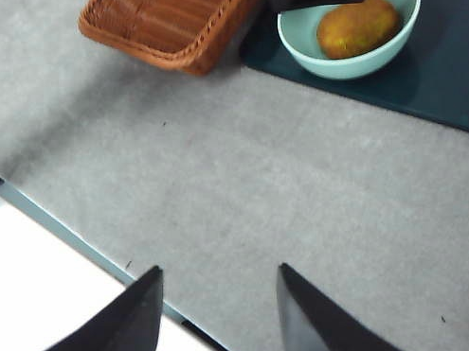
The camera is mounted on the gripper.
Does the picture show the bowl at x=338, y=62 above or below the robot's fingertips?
Above.
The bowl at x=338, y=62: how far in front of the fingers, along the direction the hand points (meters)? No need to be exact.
Approximately 0.27 m.
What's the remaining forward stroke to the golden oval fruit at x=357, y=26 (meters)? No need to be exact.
Approximately 0.30 m.
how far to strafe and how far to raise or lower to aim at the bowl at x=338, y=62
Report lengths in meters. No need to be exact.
Right by 0.10 m, then up by 0.03 m.
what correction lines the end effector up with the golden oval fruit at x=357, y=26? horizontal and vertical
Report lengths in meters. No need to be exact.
Right by 0.12 m, then up by 0.06 m.
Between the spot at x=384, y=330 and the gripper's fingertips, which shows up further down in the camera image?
The spot at x=384, y=330.
